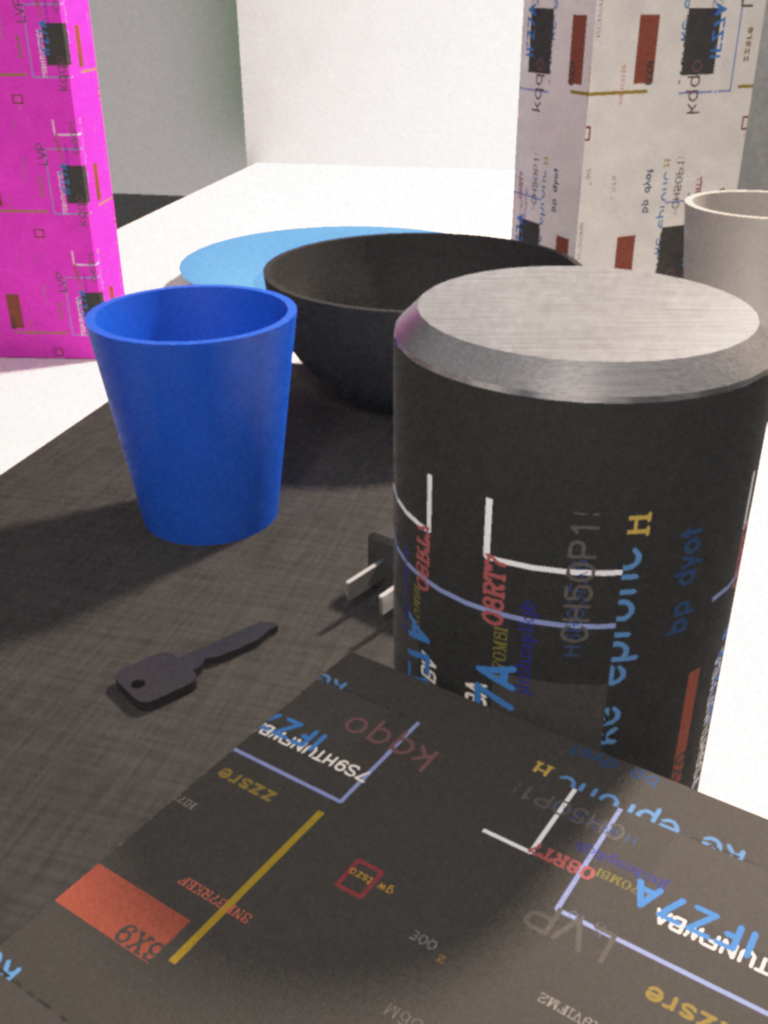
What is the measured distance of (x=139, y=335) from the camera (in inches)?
14.01

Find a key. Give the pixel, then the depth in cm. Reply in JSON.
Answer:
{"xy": [180, 673], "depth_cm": 27.6}

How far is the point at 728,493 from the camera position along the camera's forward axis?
0.16 metres

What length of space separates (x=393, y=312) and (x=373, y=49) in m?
0.77

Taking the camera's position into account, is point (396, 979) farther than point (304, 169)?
No

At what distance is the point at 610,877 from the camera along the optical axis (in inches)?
5.58

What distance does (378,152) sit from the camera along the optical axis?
108.5cm

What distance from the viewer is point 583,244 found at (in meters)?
0.49

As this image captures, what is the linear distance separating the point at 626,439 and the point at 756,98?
427.7cm

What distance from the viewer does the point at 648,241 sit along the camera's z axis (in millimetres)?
506

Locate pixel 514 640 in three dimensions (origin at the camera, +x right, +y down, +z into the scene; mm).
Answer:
(22, 22, 169)

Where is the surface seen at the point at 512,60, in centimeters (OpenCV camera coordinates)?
(13.1, -46.0, 101.5)

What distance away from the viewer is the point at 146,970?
129mm

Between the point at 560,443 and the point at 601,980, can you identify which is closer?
the point at 601,980

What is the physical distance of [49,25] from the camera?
0.45 meters

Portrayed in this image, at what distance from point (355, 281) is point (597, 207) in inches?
4.91

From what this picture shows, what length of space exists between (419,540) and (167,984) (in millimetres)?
81

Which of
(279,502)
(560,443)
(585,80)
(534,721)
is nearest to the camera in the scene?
(560,443)
